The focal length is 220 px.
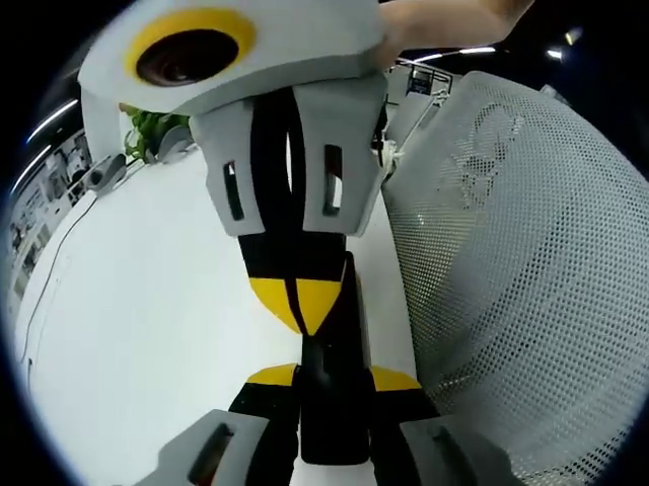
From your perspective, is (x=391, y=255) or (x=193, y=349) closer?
(x=193, y=349)

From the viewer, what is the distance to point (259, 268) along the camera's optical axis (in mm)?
103

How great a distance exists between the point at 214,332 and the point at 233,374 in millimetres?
36

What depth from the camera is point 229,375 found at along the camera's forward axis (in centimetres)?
11.7

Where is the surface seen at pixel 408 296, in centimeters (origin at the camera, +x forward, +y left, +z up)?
(17.5, -6.2, -3.0)

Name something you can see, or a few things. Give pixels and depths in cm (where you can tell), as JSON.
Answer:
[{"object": "green plant", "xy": [152, 126]}, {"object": "slim black remote", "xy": [339, 344], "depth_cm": 12.4}, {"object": "white table", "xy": [152, 304]}]

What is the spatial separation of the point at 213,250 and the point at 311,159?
166 millimetres

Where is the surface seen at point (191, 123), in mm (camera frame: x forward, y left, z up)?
(64, 64, 61)

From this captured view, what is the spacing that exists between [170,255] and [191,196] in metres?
0.125

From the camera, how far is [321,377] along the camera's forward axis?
109 millimetres

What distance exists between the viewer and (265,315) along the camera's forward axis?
0.150m

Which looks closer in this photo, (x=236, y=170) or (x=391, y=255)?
(x=236, y=170)

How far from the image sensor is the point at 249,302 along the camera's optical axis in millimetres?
156

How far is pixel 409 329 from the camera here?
14.8 cm

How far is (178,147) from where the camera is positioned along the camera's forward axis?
1.235 ft

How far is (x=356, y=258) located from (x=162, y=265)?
202 mm

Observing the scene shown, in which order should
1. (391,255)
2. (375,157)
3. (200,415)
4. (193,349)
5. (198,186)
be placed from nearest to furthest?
(375,157), (200,415), (193,349), (391,255), (198,186)

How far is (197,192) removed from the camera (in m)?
0.266
